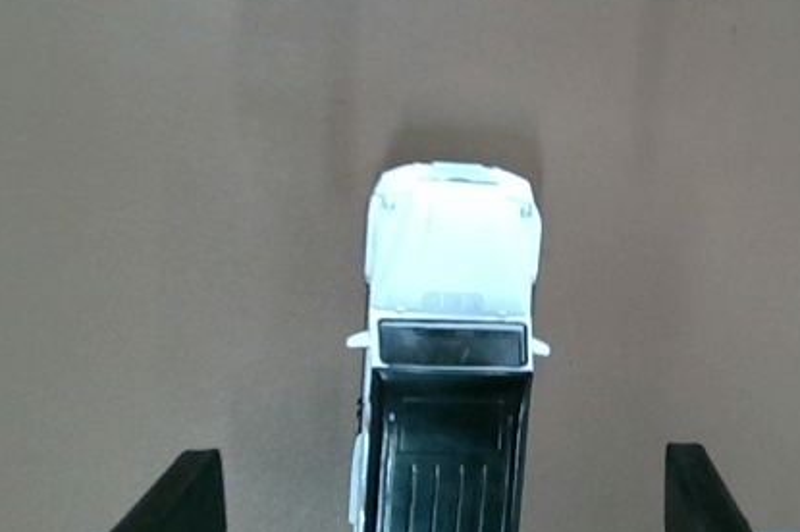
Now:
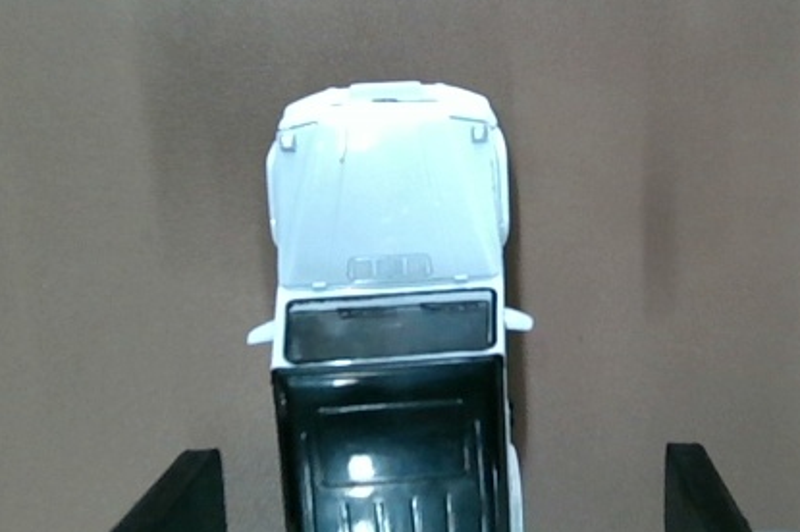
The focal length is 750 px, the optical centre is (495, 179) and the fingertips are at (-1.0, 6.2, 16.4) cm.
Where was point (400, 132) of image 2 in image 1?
[470, 204]
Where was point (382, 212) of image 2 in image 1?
[451, 262]
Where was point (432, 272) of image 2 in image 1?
[483, 307]
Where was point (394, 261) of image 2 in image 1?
[456, 297]
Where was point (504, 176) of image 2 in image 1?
[538, 241]
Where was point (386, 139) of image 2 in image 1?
[460, 209]
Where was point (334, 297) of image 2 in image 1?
[411, 319]
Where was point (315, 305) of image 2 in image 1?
[398, 323]
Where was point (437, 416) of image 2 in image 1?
[483, 410]
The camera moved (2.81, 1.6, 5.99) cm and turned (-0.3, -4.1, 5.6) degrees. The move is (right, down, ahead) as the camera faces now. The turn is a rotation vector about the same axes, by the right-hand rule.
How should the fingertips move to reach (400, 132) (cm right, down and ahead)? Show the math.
In image 1: (470, 204)
Lens distortion: small
With the camera's turn undone = (470, 204) rotated by (0.3, 4.1, -5.6) degrees = (526, 200)
Parallax in x = 526 - 400 = 126 px
Pixels from centre = 526 - 495 = 31 px
Depth = (focal length * move right - pixels from centre * move ahead) / parallax = (750 * 2.81 - 31 * 5.99) / 126 = (2107.5 - 185.69) / 126 = 1921.81 / 126 = 15.3 cm
Right of the camera = (x - centre x) * depth / focal length = (400 - 495) * 15.3 / 750 = -1.9 cm
Down from the camera = (y - centre y) * depth / focal length = (132 - 179) * 15.3 / 750 = -1.0 cm
From the fingertips = (right, down, depth) - fingertips = (-1.9, -1.0, 15.3) - (-1.0, 6.2, 16.4) = (-0.9, -7.2, -1.1) cm
Would the fingertips close on that exact spot? no
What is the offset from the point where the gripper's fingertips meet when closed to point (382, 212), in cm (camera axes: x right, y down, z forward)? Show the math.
In image 1: (451, 262)
Lens distortion: small
With the camera's turn undone = (451, 262) rotated by (0.3, 4.1, -5.6) degrees = (513, 259)
Parallax in x = 513 - 382 = 131 px
Pixels from centre = 513 - 495 = 18 px
Depth = (focal length * move right - pixels from centre * move ahead) / parallax = (750 * 2.81 - 18 * 5.99) / 131 = (2107.5 - 107.82) / 131 = 1999.68 / 131 = 15.3 cm
Right of the camera = (x - centre x) * depth / focal length = (382 - 495) * 15.3 / 750 = -2.3 cm
Down from the camera = (y - centre y) * depth / focal length = (212 - 179) * 15.3 / 750 = 0.7 cm
From the fingertips = (right, down, depth) - fingertips = (-2.3, 0.7, 15.3) - (-1.0, 6.2, 16.4) = (-1.3, -5.5, -1.1) cm
Would the fingertips close on that exact spot? no
